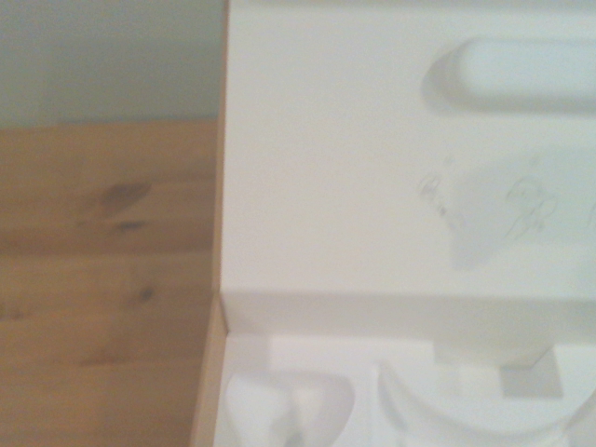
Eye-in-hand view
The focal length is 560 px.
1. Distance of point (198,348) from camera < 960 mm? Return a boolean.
true
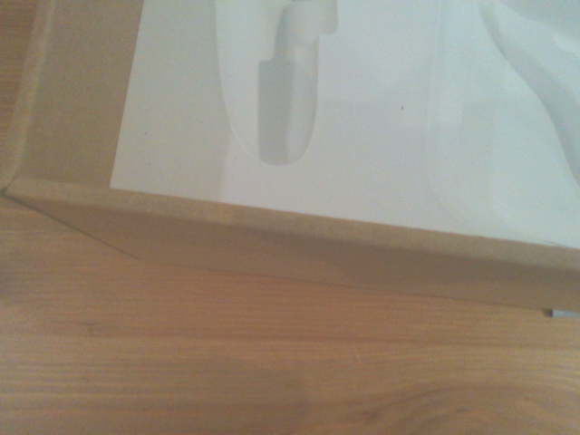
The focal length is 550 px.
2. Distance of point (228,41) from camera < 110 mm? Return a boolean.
false
